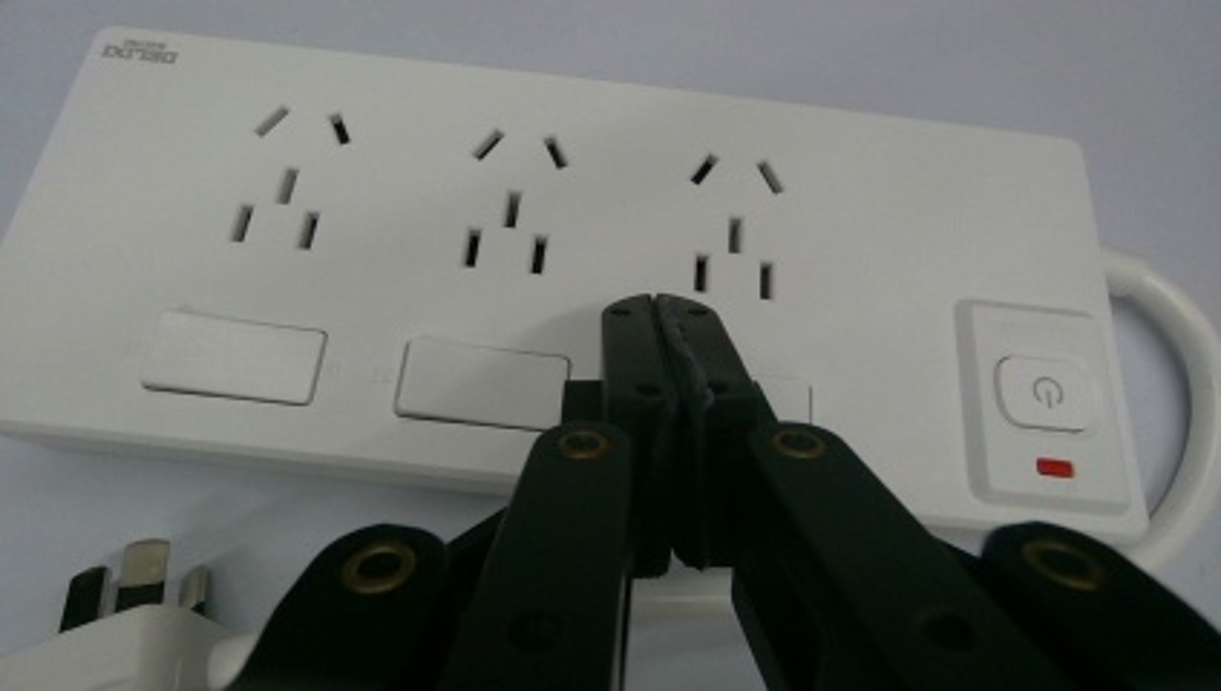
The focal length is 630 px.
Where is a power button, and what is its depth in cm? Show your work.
Location: (1043, 393)
Edges: (998, 389), (1093, 398)
Size in pixels = sqrt((1093 - 998)**2 + (398 - 389)**2) = 95 px
True size ~ 1.8 cm
Distance = focal length * true size / size in pixels = 630 * 1.8 / 95 = 11.9 cm
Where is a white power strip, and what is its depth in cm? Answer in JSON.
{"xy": [332, 237], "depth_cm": 11.8}
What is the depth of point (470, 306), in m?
0.116
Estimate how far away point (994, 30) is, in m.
0.175
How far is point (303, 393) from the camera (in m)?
0.109
